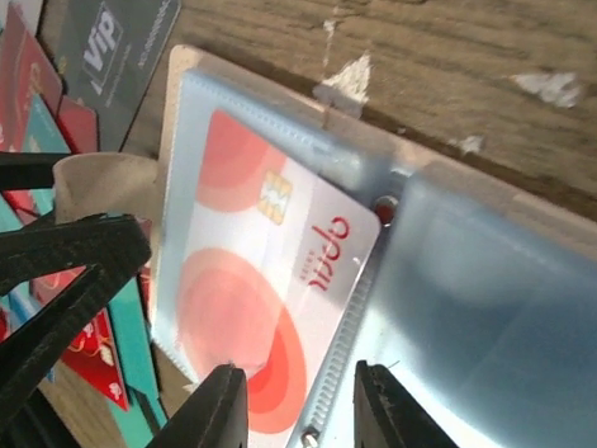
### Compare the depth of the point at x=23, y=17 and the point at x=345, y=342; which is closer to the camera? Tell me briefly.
The point at x=345, y=342.

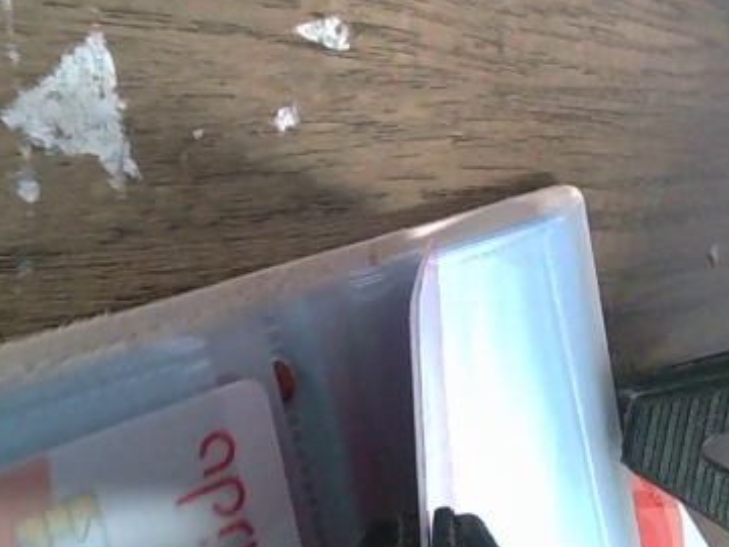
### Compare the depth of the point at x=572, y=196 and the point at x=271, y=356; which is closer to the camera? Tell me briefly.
The point at x=271, y=356.

